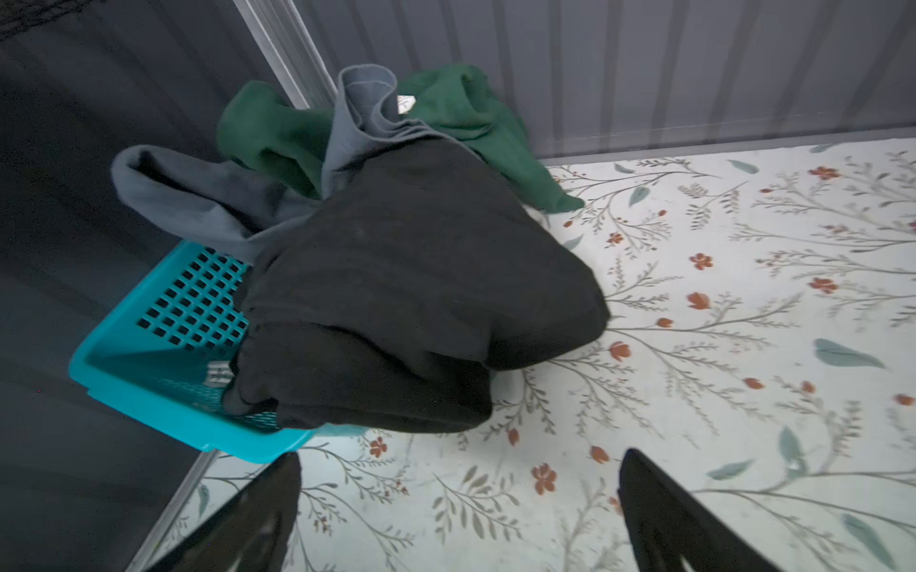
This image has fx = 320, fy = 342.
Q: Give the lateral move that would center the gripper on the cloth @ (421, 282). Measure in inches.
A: Left 0.7 inches
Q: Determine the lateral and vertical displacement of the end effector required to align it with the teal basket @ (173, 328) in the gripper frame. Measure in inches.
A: Left 10.5 inches / down 3.3 inches
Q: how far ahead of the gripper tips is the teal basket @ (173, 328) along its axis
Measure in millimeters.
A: 198 millimeters
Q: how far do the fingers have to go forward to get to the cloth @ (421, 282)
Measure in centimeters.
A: 8.9 centimeters
